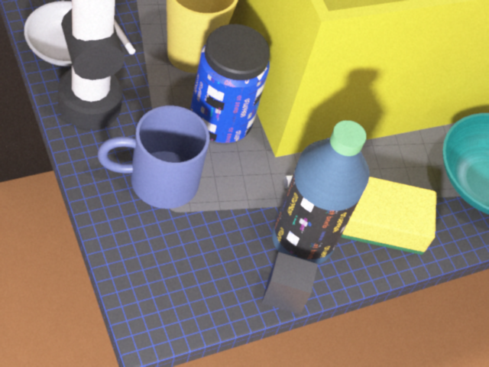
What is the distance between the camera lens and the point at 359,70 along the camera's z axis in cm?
92.4

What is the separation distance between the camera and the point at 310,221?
0.87 meters

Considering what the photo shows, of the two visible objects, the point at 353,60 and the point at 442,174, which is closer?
the point at 353,60

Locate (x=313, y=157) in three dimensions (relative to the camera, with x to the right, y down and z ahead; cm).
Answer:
(6.4, -2.4, 83.7)

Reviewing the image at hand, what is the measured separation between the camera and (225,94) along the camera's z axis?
3.074ft

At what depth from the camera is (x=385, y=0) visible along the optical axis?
118.1 cm

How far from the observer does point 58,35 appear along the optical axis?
105.4cm

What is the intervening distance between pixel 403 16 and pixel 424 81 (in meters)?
0.13

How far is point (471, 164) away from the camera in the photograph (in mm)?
1052

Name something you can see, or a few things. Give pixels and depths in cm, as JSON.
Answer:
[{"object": "sponge", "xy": [393, 216], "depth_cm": 95.0}, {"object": "bottle", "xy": [322, 195], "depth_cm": 83.6}]

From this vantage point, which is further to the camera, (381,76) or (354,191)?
(381,76)

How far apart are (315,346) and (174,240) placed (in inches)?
39.59

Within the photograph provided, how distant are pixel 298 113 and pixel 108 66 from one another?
20.4 centimetres

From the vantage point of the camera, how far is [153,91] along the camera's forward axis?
1.04 metres

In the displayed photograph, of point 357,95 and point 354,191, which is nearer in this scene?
point 354,191

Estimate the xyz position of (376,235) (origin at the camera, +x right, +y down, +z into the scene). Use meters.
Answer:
(0.140, 0.055, 0.956)

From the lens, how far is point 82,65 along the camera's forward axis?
0.90 meters

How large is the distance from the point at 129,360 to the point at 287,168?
0.944 feet
